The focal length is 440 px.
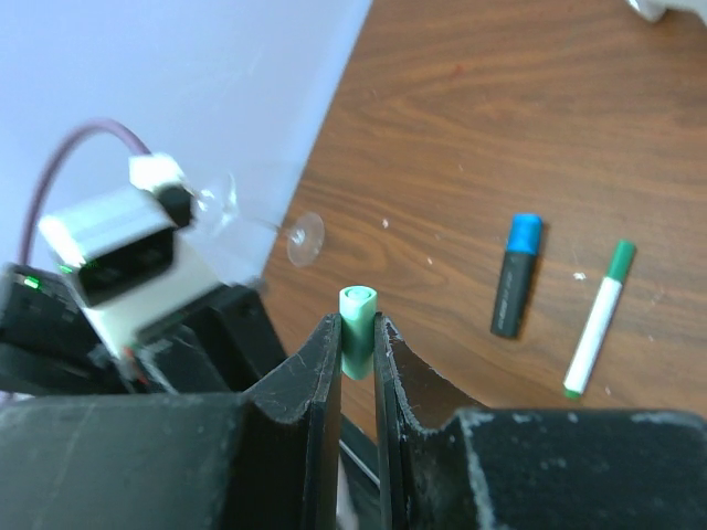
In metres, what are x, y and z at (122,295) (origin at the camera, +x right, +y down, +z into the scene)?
(-0.106, 0.010, 0.191)

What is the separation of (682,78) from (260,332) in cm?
35.8

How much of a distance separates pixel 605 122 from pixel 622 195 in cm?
6.9

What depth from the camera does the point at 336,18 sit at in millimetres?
663

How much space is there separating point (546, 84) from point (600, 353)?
0.253 m

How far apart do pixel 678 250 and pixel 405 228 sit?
10.16 inches

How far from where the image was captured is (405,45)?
571 mm

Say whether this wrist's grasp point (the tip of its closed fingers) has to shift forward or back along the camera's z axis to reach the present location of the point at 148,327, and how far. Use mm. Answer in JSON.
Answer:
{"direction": "forward", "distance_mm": 47}

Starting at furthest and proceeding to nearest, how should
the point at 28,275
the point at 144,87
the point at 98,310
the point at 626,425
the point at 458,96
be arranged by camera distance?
the point at 144,87 → the point at 458,96 → the point at 28,275 → the point at 98,310 → the point at 626,425

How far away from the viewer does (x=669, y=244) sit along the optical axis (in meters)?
0.303

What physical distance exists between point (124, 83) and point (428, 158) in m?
0.388

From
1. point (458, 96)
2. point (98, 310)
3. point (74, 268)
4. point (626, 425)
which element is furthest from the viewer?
point (458, 96)

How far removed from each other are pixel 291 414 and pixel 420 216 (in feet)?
1.389

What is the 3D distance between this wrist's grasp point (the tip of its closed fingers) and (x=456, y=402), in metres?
0.075

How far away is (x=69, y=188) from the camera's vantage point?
535mm

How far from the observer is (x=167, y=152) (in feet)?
1.928

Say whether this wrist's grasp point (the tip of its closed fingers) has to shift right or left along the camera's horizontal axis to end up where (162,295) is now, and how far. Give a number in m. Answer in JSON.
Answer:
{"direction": "left", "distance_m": 0.092}

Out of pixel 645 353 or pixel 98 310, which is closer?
pixel 98 310

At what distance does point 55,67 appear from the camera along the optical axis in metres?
0.492

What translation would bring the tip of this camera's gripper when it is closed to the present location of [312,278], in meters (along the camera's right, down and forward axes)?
(-0.067, -0.008, 0.441)

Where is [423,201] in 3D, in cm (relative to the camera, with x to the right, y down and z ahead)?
(6.8, -7.8, 48.0)

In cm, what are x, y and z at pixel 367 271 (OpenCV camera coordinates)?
(0.6, -0.1, 51.7)

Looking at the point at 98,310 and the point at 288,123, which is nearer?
the point at 98,310

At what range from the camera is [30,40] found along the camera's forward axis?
0.473 m

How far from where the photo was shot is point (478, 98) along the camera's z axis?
1.508 feet

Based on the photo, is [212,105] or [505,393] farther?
[212,105]

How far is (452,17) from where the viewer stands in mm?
521
